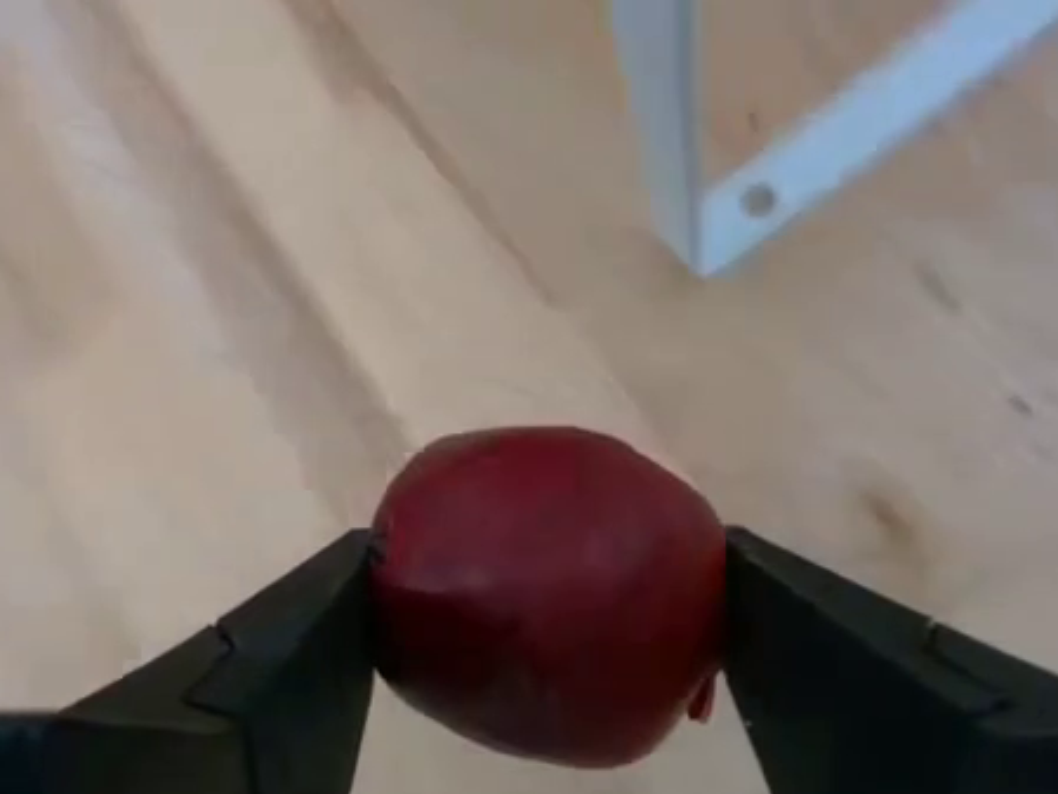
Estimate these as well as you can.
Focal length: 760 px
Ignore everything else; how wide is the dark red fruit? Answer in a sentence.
Side to side, the width of the dark red fruit is about 4.3 cm.
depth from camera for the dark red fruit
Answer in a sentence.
In this image, the depth of the dark red fruit is roughly 8.9 cm.
